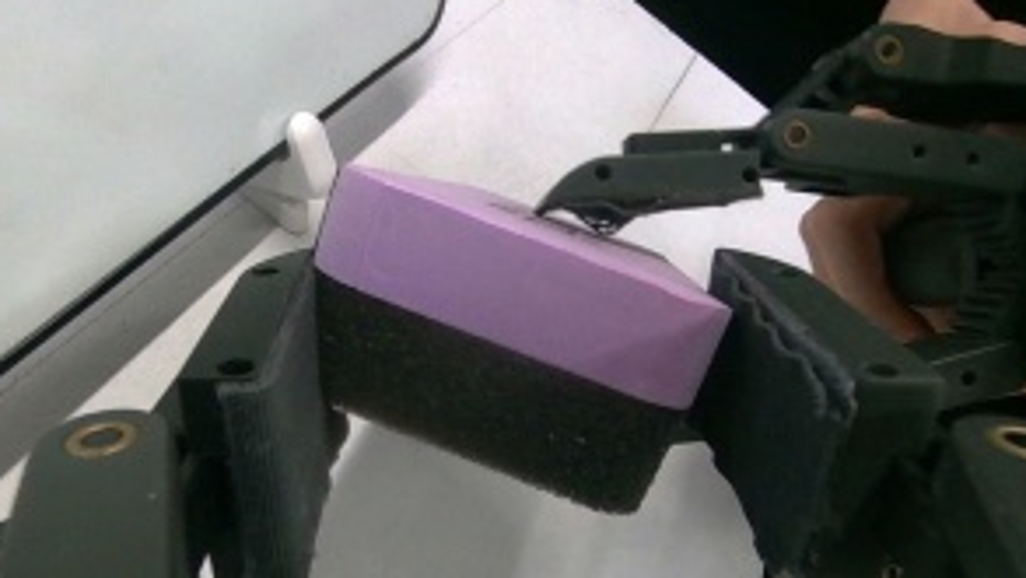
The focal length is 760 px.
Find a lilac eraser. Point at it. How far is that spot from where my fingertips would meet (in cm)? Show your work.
Where the fingertips would meet: pixel (503, 349), depth ≈ 10.8 cm
Lilac eraser: pixel (548, 289), depth ≈ 9.6 cm
Ahead = object depth − fingertip depth = 9.6 − 10.8 = -1.2 cm
Right of the fingertips ≈ 0.5 cm
Down from the fingertips ≈ -0.7 cm
Total distance = √(ahead² + right² + down²) = √((-1.2)² + 0.5² + (-0.7)²) = 1.5 cm
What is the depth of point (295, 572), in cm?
8.8
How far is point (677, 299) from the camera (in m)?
0.095
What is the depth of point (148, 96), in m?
0.159
